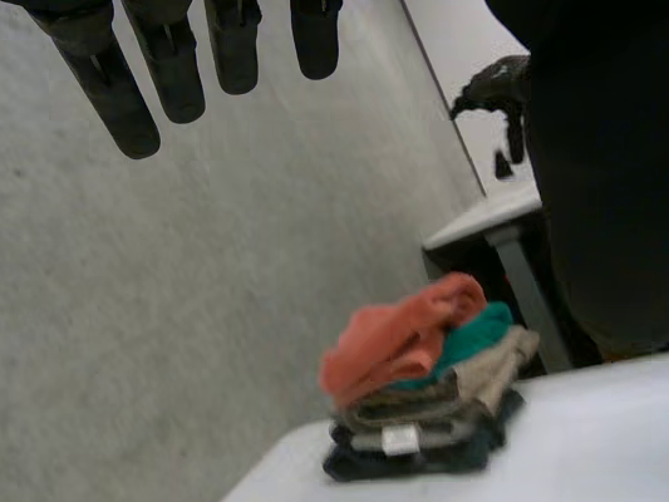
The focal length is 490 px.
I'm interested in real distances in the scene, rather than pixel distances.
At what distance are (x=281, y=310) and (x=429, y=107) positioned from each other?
5.682 feet

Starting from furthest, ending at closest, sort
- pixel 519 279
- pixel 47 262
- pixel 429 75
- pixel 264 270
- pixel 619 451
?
pixel 429 75 → pixel 519 279 → pixel 264 270 → pixel 47 262 → pixel 619 451

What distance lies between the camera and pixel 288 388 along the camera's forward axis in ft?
3.32

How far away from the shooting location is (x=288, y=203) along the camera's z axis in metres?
1.23

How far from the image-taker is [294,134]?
4.462ft

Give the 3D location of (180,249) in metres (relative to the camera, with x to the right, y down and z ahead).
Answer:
(-0.285, -0.003, 0.908)

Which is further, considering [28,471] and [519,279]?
[519,279]

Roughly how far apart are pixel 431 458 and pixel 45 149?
718 mm

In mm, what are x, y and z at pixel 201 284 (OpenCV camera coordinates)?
(-249, 63, 920)

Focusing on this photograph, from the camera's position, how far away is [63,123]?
2.627ft

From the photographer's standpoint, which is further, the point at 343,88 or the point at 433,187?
the point at 433,187

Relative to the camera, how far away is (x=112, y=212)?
81.8 cm

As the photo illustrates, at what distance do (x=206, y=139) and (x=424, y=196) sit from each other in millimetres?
1132

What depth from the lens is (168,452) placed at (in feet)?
2.47

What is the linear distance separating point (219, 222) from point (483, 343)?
60.3 cm

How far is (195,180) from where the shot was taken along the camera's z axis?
3.285 feet

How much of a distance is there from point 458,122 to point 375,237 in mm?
1297

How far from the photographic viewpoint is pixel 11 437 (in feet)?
1.95

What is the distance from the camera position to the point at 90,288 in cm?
74.3

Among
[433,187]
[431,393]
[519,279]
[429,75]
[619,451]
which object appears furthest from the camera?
[429,75]

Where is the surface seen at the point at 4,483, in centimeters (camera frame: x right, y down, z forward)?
(-39.3, 27.7, 57.1)

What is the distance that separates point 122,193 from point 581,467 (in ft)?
2.56

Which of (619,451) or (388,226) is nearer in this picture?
(619,451)
